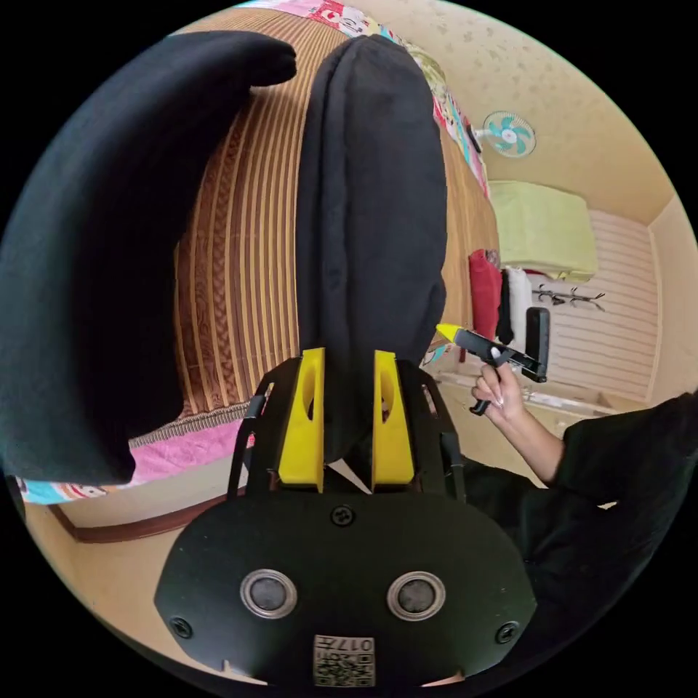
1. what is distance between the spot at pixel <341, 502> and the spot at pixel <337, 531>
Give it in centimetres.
0.9 cm.
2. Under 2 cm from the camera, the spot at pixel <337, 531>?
No.
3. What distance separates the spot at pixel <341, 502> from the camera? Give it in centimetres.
4.9 cm.
